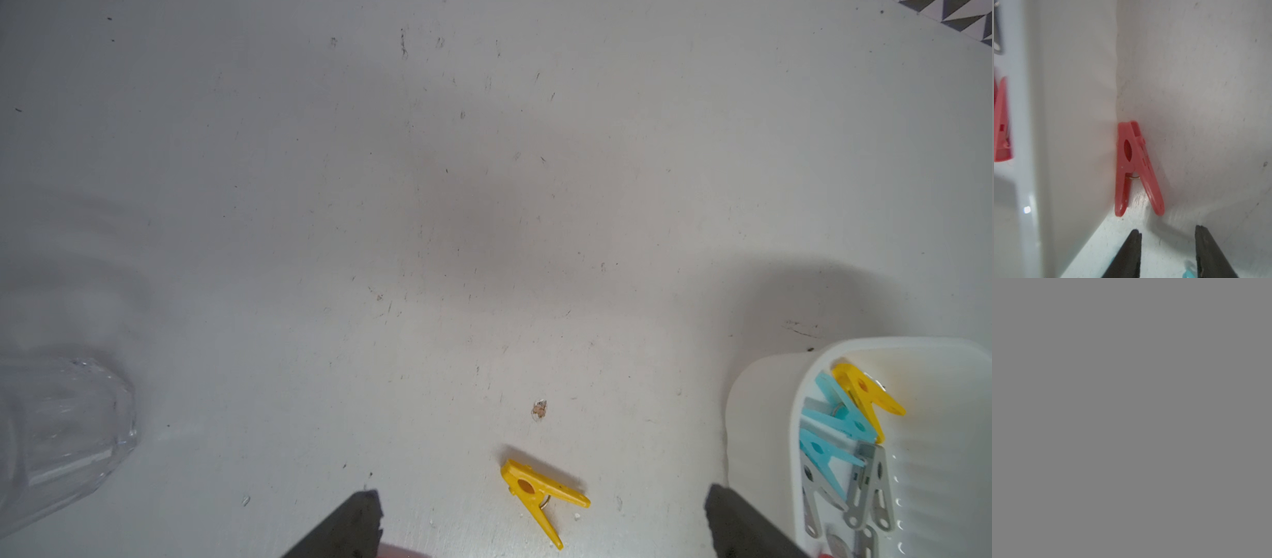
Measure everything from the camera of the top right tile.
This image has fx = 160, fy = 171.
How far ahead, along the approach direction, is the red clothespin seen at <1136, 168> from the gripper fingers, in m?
0.013 m in the pointing direction.
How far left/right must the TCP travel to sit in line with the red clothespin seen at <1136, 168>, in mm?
It's 13 mm left.
